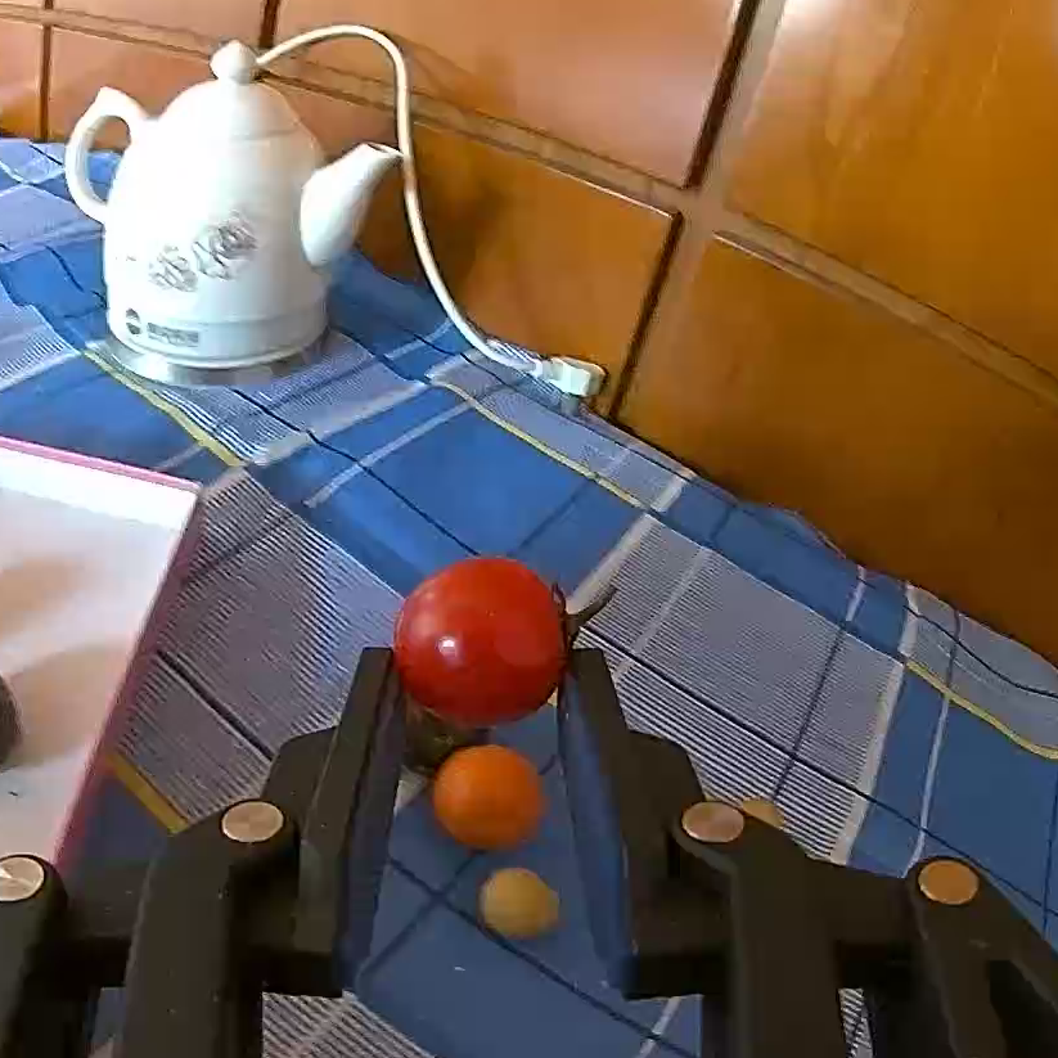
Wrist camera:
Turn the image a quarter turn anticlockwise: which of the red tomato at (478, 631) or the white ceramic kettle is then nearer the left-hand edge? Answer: The white ceramic kettle
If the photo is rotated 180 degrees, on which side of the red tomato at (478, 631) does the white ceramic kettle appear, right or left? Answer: Right
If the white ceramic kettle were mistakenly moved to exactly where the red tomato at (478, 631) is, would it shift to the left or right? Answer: Right
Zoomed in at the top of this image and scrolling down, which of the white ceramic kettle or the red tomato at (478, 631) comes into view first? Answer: The white ceramic kettle
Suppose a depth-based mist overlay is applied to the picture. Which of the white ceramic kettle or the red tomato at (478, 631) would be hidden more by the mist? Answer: The white ceramic kettle
